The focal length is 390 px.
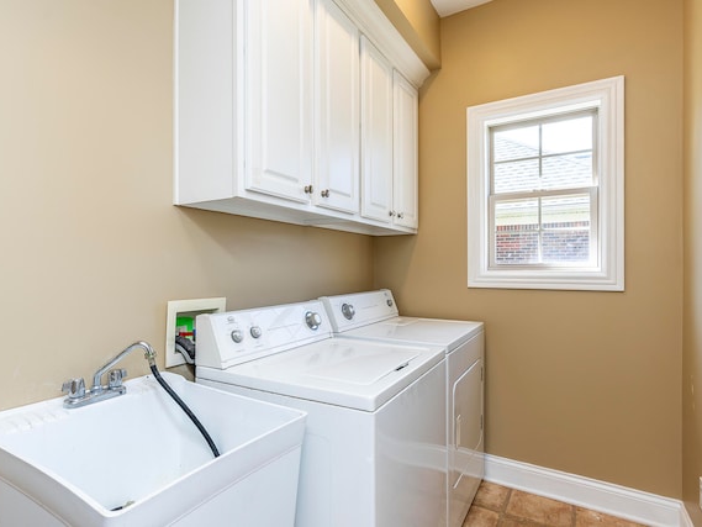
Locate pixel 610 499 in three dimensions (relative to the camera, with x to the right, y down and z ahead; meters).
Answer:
(1.31, 1.20, 2.00)

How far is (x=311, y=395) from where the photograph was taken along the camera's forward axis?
3.52 feet

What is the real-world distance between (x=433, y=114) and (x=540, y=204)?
2.81 ft

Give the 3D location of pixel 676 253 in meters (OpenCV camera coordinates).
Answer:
(1.54, -0.05, 1.88)

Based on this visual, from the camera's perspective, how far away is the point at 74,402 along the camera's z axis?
3.28ft

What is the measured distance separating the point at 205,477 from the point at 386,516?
583 mm

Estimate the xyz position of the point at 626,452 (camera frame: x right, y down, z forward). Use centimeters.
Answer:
(139, 95, 199)

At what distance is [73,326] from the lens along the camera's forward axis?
1081 millimetres

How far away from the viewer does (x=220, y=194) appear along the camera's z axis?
4.13 feet

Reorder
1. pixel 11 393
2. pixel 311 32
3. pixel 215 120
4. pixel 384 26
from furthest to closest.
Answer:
pixel 384 26
pixel 311 32
pixel 215 120
pixel 11 393

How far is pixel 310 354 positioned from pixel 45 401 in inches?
31.7

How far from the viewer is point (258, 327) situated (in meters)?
1.44

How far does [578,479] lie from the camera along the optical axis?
2076 millimetres

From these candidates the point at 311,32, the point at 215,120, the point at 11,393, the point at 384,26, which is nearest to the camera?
the point at 11,393

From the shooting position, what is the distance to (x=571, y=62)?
2097 mm

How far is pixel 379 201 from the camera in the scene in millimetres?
2007

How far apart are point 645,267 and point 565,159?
2.31 feet

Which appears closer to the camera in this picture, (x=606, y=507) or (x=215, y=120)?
(x=215, y=120)

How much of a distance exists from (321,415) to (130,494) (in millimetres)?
544

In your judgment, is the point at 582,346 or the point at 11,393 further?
the point at 582,346

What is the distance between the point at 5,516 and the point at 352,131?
5.51 ft

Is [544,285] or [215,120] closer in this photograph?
[215,120]

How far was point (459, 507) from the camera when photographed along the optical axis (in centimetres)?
175
